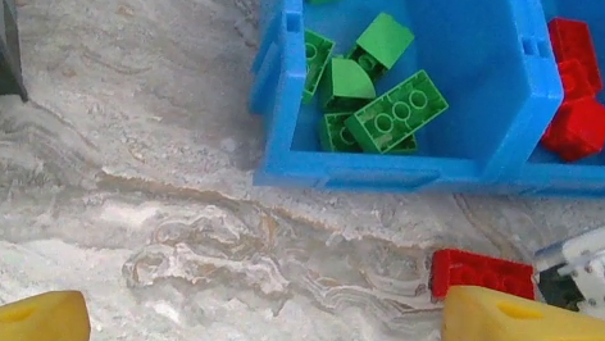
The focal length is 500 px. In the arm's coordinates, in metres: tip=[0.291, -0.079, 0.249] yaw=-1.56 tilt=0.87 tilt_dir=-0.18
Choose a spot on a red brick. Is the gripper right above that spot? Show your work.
Red brick: pixel (481, 272)
Spot straight below the gripper: (179, 335)
Gap right in the image ≈ 0.194 m
Gap up in the image ≈ 0.039 m
Image right, in the arm's axes = (cos(yaw), sin(yaw)) = (cos(-1.56), sin(-1.56)) = (0.011, -1.000)
Image up, in the arm's axes = (-sin(yaw), cos(yaw)) = (1.000, 0.011)
Move = gap right × image right + gap up × image up = 0.194 × (0.011, -1.000) + 0.039 × (1.000, 0.011) = (0.041, -0.194) m
New position = tip + move = (0.291, -0.079) + (0.041, -0.194) = (0.332, -0.273) m
Distance to move = √(0.041² + (-0.194)²) = 0.198 m
Lined up (within 0.02 m)? 0.198 ≥ 0.02, so no
